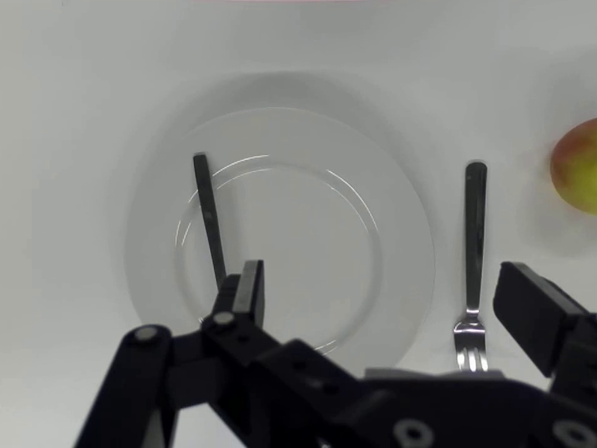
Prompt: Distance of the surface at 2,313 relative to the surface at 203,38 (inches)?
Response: 12.8 in

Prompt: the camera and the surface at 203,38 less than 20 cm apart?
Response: nope

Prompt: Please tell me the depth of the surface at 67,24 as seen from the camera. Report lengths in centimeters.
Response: 35.6 cm

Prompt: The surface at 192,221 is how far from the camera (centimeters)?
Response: 36.1 cm

